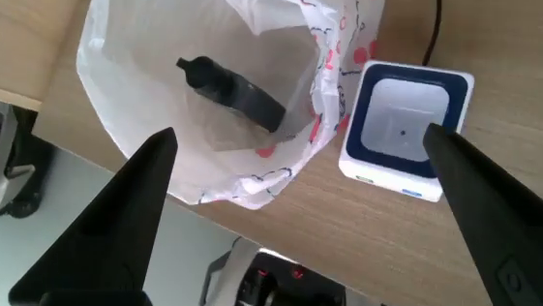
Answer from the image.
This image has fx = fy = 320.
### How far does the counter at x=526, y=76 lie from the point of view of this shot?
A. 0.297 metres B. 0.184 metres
A.

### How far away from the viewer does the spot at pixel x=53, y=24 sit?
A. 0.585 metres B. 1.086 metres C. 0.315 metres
A.

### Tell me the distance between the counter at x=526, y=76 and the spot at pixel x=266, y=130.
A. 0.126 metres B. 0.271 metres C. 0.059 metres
B.

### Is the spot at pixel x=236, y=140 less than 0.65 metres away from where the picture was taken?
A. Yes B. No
A.

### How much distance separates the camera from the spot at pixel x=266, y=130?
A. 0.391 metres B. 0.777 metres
A.

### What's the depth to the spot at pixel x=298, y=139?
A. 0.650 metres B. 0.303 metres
B.

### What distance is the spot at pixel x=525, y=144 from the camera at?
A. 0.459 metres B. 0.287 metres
B.

